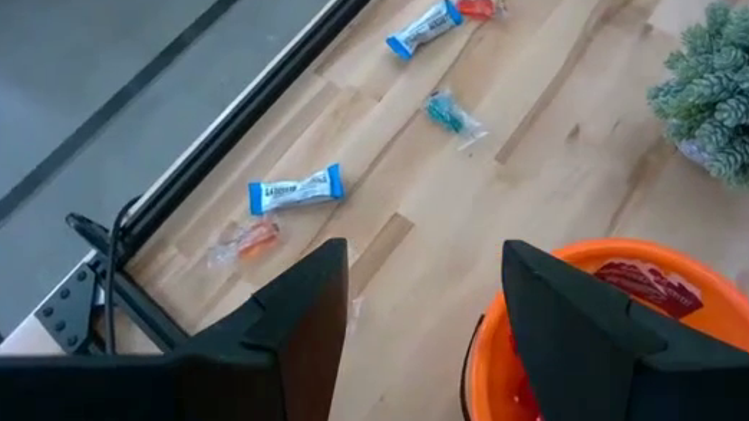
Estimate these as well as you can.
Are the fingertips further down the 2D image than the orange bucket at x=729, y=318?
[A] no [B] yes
[A]
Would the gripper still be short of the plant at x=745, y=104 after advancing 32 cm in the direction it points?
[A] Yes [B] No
[B]
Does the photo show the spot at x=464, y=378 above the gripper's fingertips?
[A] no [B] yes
[A]
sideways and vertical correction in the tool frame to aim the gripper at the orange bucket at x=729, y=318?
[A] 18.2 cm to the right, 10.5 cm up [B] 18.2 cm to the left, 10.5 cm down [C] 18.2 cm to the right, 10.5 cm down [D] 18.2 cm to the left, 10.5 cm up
[C]
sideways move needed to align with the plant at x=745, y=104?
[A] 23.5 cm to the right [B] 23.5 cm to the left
[A]
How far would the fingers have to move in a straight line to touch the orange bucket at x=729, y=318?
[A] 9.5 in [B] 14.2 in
[A]
